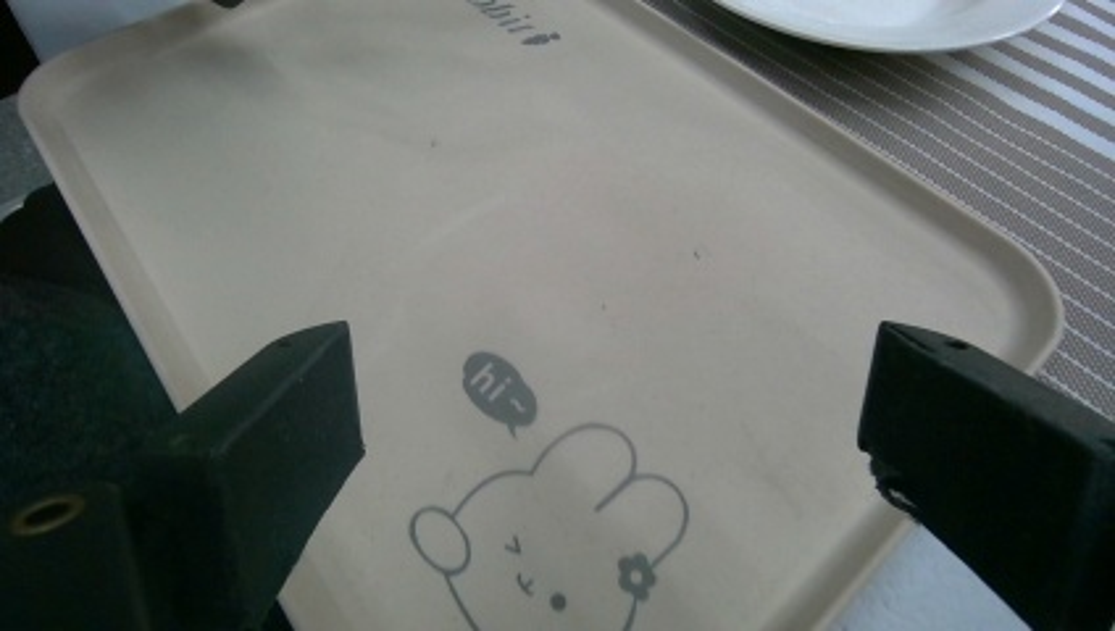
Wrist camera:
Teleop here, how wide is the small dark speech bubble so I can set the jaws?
1.7 centimeters
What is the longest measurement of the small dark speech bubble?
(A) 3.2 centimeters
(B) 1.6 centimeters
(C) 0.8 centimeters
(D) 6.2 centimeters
A
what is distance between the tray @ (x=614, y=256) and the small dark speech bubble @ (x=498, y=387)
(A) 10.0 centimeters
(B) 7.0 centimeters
B
